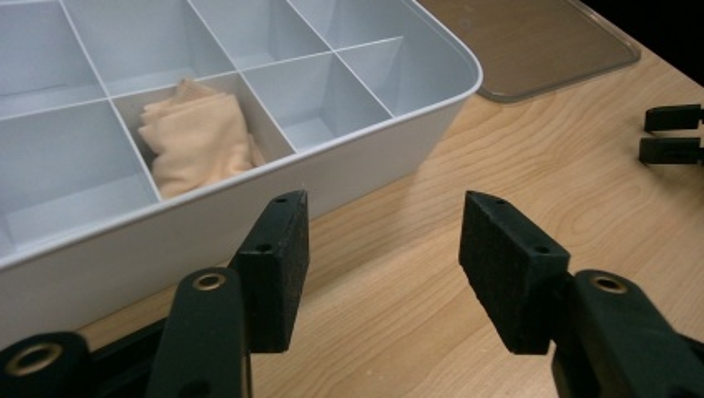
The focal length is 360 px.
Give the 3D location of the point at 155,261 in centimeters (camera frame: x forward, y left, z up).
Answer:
(14.5, 8.0, -2.5)

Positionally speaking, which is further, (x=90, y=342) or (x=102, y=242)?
(x=90, y=342)

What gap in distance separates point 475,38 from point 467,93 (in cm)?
23.8

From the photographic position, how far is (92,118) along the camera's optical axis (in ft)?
0.532

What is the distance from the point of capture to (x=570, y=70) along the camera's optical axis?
15.61 inches

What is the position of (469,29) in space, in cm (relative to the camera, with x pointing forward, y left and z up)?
(39.2, -12.8, 18.7)

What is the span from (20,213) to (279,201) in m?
0.165

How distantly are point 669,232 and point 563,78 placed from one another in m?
0.185

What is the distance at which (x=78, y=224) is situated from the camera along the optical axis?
0.180m

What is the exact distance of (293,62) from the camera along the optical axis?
0.676 ft

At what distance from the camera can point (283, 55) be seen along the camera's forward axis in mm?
270

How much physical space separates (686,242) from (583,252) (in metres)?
0.107

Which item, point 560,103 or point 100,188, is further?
point 560,103

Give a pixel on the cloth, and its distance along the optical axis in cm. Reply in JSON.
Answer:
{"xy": [195, 136], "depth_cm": 17.1}

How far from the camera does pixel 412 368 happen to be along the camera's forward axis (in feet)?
0.597

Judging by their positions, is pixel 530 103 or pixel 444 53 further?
pixel 530 103

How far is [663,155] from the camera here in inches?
12.37

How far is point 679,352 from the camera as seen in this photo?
0.050 m
